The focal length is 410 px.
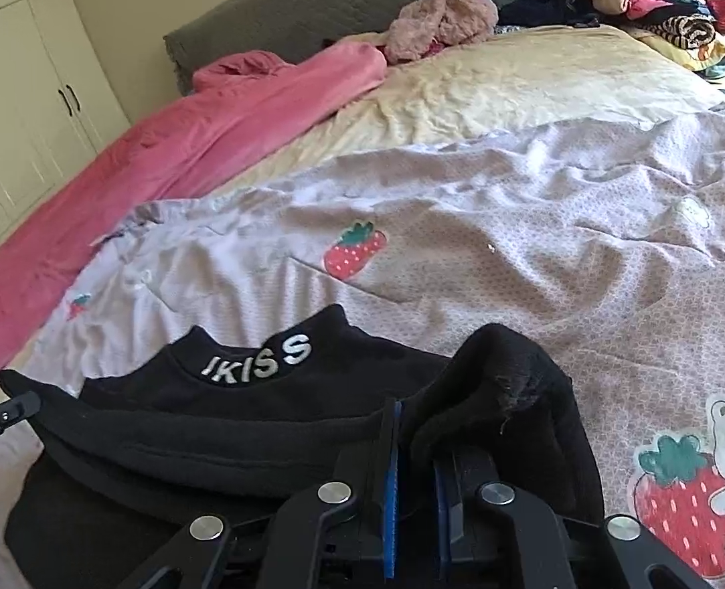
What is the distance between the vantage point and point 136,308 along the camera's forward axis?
424mm

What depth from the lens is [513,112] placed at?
54.1 cm

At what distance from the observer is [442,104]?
2.191 feet

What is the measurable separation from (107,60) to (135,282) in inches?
107.03

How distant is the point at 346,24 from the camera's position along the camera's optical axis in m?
1.595

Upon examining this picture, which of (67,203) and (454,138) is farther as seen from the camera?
(67,203)

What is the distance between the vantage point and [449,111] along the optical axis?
62.2 cm

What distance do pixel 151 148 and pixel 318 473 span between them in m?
0.901

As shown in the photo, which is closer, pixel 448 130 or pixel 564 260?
pixel 564 260

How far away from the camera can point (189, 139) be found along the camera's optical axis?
0.815 meters

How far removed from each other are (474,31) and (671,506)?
1.496 m

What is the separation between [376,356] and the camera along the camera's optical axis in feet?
0.766

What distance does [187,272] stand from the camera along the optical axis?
43.2 cm

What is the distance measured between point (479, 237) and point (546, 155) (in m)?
0.170

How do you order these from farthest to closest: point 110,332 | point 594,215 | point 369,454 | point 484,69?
1. point 484,69
2. point 110,332
3. point 594,215
4. point 369,454

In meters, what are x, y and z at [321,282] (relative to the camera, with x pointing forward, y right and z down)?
(0.329, -0.033, -0.010)

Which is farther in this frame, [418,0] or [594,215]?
[418,0]

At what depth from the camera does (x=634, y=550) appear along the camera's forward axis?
0.159 feet

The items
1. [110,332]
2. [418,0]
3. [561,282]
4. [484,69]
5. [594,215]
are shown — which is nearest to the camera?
[561,282]

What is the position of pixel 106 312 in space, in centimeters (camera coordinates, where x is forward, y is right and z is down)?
(48.0, -34.9, 2.0)

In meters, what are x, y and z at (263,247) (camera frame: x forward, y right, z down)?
(0.409, -0.101, -0.048)

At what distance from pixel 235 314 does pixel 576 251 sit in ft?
0.902

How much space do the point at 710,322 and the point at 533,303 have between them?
0.107m
